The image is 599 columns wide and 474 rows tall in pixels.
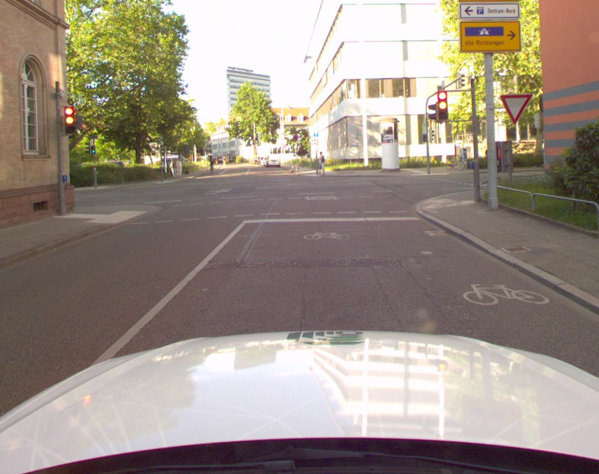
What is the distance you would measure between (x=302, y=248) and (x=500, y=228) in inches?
154

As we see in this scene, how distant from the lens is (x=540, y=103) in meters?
17.5

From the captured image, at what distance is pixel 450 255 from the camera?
7.22 metres

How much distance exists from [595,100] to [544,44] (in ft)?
11.2

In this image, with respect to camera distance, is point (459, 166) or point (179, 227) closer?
point (179, 227)

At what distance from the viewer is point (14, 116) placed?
474 inches

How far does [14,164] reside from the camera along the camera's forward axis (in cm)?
1215

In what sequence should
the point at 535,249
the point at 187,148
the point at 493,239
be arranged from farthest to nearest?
the point at 187,148
the point at 493,239
the point at 535,249

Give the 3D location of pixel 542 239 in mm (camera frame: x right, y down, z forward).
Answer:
(4045, 25, 7678)

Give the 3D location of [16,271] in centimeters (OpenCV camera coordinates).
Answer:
(-442, 48, 775)

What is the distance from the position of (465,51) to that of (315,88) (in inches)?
2681

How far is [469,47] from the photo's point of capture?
10331 mm

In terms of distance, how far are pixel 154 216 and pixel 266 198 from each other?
14.2ft

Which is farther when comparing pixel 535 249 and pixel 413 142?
pixel 413 142

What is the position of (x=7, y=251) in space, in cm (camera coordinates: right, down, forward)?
(-525, 20, 886)

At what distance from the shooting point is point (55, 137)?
1439cm

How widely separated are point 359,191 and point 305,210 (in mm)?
6015

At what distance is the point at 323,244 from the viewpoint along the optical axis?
828cm

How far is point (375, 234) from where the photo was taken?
9.29m

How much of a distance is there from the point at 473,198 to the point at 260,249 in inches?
341

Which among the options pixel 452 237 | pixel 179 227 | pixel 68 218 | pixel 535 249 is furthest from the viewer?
pixel 68 218

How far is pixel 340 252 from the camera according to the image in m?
7.59

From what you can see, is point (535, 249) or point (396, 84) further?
point (396, 84)
